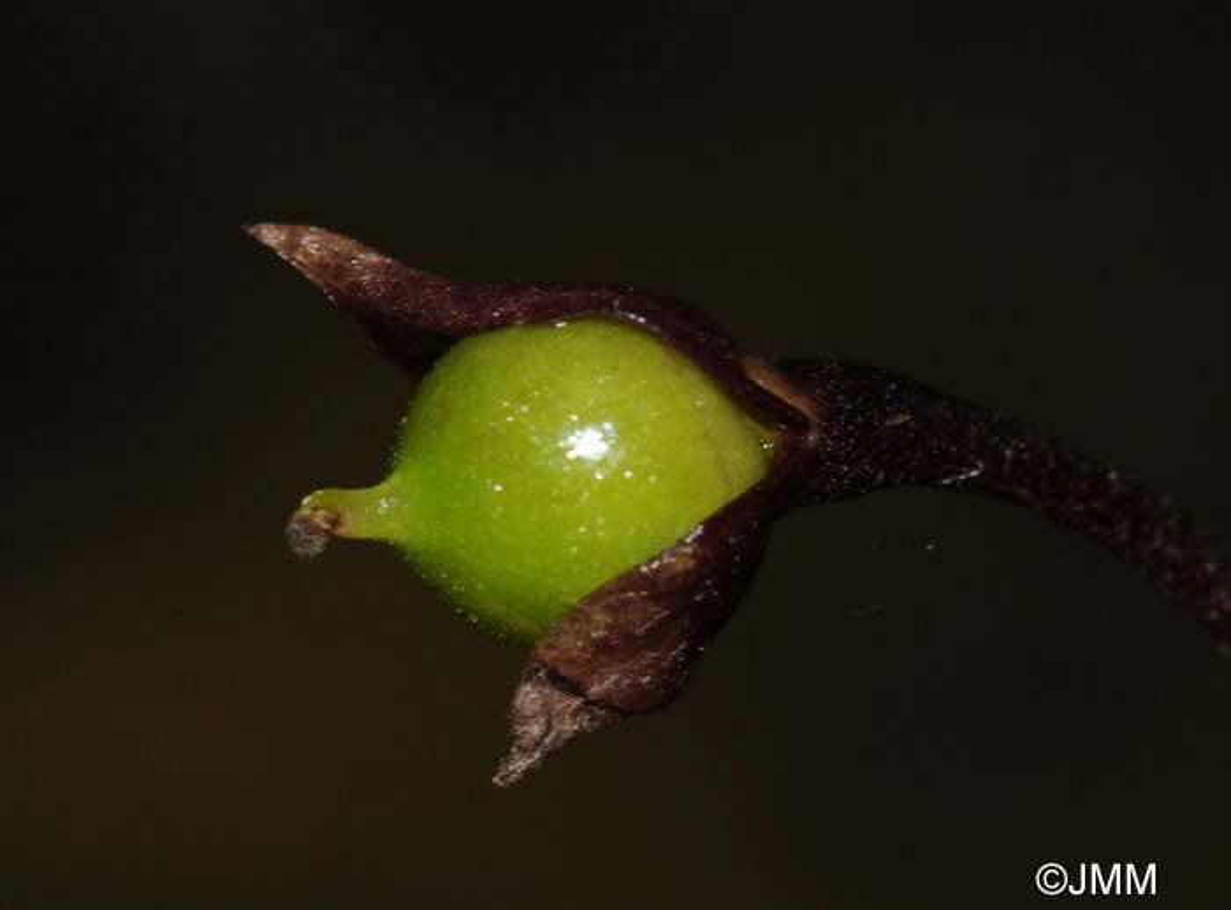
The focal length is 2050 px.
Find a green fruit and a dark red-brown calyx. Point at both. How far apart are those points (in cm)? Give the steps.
Green fruit: at (549, 469), depth ≈ 3.5 cm
Dark red-brown calyx: at (644, 599), depth ≈ 3.5 cm
Difference across the image ≈ 0.3 cm
Depth difference = 3.5 − 3.5 = 0.0 cm
Straight-line distance = √(difference across the image² + depth difference²) = √(0.3² + 0.0²) = 0.3 cm
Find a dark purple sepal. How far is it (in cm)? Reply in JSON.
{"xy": [500, 303], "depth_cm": 3.7}
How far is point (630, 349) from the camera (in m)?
0.037
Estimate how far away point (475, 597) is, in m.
0.036
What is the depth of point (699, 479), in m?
0.036
